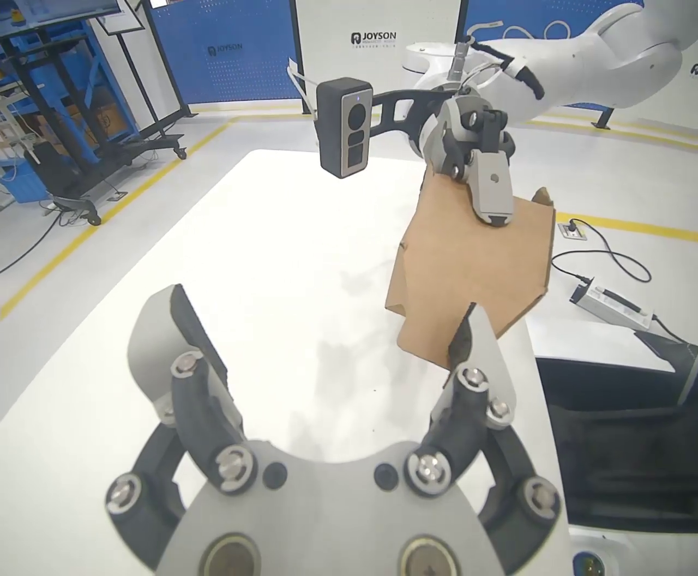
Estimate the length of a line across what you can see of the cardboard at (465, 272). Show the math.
Actual span ≈ 8.1 cm
Edges: (396, 259), (546, 288)
Span in pixels = √((546 − 396)² + (288 − 259)²) = 153 px
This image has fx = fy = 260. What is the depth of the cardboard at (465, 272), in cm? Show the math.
Distance = focal length × actual span / span in pixels = 260 × 8.1 / 153 = 13.8 cm
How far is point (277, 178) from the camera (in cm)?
60.2
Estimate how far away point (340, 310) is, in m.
0.356
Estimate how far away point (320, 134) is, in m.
0.212
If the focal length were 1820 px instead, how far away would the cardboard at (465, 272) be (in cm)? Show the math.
Distance = focal length × actual span / span in pixels = 1820 × 8.1 / 153 = 96.4 cm
